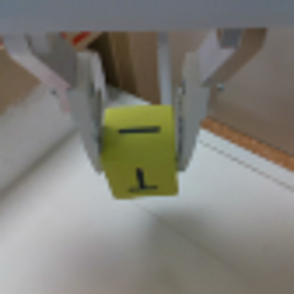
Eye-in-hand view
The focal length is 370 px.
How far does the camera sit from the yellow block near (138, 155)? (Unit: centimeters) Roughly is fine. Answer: 21 cm
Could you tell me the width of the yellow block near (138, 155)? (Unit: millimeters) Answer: 39 mm
